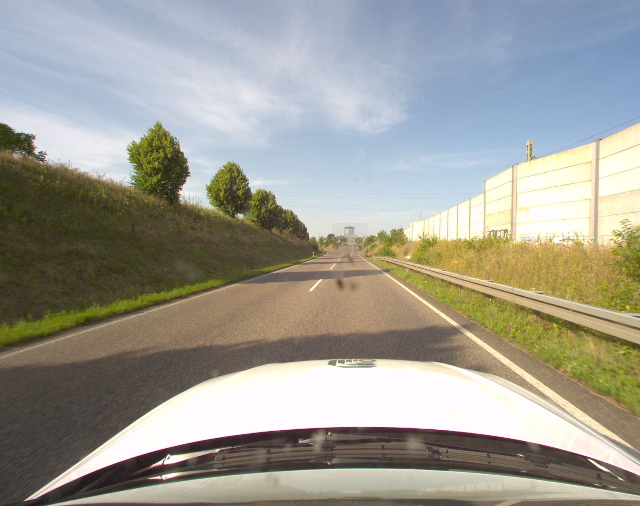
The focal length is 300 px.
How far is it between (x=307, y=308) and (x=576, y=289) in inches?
280

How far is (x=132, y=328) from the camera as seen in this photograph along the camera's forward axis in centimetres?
626

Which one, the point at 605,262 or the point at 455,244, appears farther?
the point at 455,244

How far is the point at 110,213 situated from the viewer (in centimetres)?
1738

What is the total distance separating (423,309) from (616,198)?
1400cm

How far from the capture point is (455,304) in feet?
23.5

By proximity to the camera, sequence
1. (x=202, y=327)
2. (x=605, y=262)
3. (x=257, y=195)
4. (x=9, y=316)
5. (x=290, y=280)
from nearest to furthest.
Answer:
(x=202, y=327) < (x=605, y=262) < (x=9, y=316) < (x=290, y=280) < (x=257, y=195)

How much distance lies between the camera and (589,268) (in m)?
7.75

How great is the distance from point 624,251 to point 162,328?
417 inches

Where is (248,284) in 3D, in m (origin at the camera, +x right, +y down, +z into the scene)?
(-3.12, 1.36, 13.64)

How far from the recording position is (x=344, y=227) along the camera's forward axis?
42.0 m

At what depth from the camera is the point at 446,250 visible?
72.2ft

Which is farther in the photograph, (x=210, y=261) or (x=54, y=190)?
(x=210, y=261)

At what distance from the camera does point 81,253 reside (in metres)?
12.4

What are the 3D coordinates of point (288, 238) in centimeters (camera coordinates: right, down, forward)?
(-681, -335, 6831)

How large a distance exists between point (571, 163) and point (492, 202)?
735cm

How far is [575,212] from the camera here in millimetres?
15400

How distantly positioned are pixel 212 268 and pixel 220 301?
11.1m

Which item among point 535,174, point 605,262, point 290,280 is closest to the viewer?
point 605,262

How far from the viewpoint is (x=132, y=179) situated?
25.1m

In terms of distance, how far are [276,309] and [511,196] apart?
19835mm

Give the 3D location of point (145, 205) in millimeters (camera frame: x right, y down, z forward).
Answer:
(-11788, -3242, 21427)
